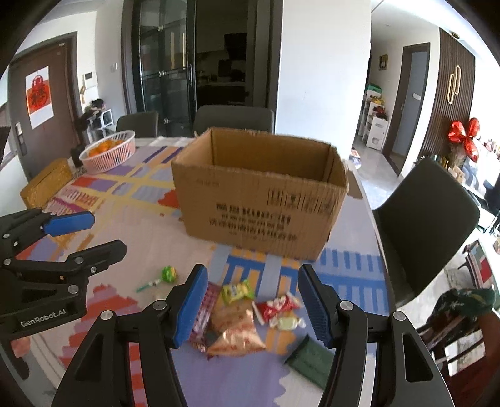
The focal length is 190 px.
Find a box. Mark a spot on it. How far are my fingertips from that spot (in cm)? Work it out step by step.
Where the fingertips would meet: at (254, 268), depth: about 12.9 cm
Box: at (259, 200), depth: about 24.0 cm
Ahead = object depth - fingertip depth = 24.0 - 12.9 = 11.1 cm
Right of the fingertips: about 0.8 cm
Down from the fingertips: about -5.5 cm
Distance = sqrt(ahead^2 + right^2 + down^2) = sqrt(11.1^2 + 0.8^2 + (-5.5)^2) = 12.4 cm
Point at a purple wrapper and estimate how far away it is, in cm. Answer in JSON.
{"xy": [205, 308], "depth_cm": 23.5}
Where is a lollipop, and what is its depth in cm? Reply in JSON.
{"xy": [162, 277], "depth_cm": 25.8}
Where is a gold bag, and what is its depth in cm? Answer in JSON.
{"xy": [233, 329], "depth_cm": 18.7}
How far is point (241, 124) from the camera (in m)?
0.756
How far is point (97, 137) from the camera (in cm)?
156.6
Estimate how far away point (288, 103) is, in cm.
117.8
